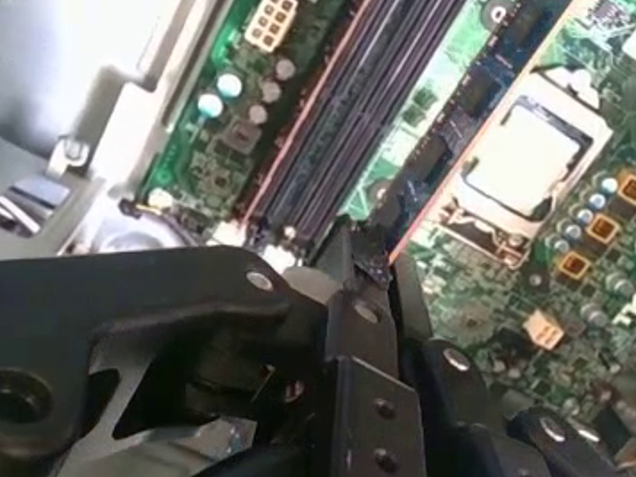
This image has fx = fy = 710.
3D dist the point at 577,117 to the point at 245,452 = 21.6cm
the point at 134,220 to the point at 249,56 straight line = 8.1cm
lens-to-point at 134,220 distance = 28.5cm
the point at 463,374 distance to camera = 12.0cm
